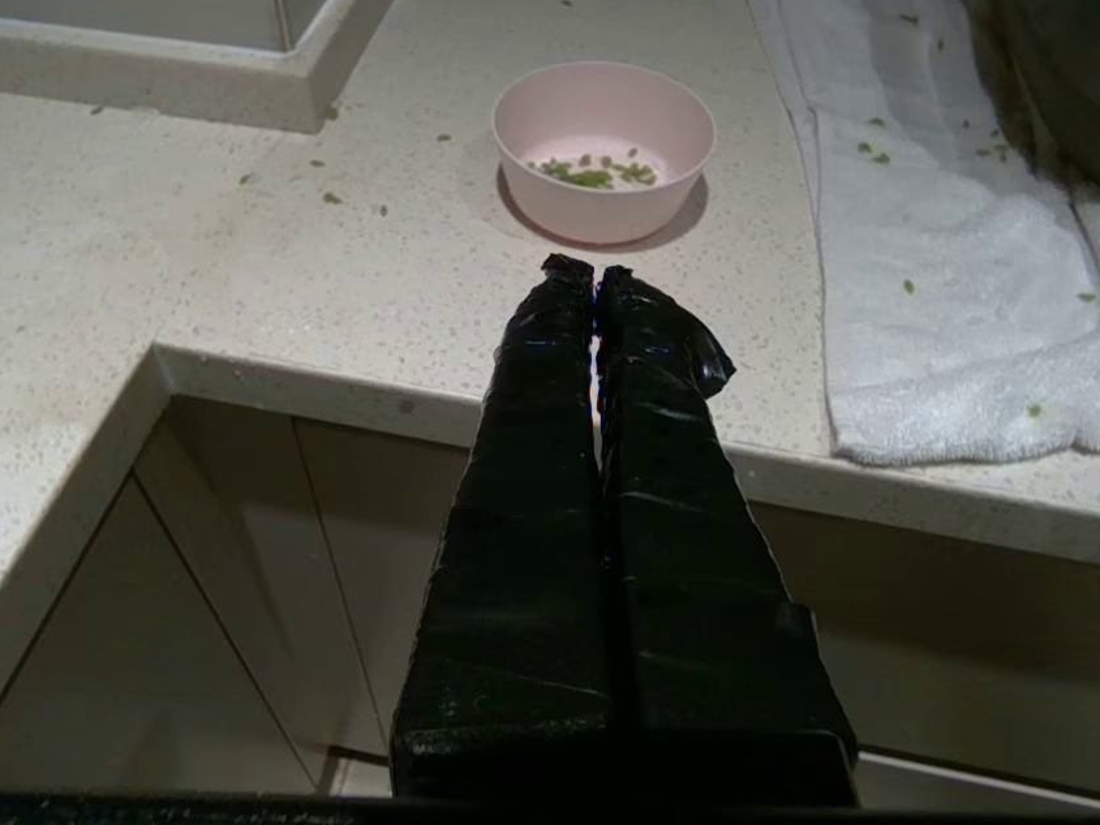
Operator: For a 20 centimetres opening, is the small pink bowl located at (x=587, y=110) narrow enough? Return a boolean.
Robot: True
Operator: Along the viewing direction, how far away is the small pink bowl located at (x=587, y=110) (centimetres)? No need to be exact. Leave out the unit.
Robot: 50
